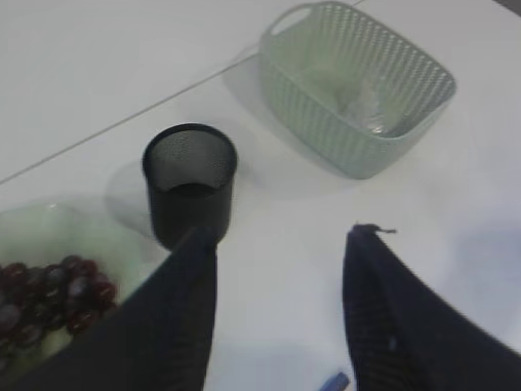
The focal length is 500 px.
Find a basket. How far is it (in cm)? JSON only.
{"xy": [354, 160], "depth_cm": 54.2}
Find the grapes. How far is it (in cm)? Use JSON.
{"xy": [14, 299], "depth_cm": 37.5}
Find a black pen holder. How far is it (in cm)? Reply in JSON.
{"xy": [190, 180], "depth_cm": 52.8}
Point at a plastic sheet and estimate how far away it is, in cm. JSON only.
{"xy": [368, 109], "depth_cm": 61.8}
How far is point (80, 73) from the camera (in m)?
0.639
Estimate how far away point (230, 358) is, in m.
0.436
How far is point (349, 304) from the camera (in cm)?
11.2
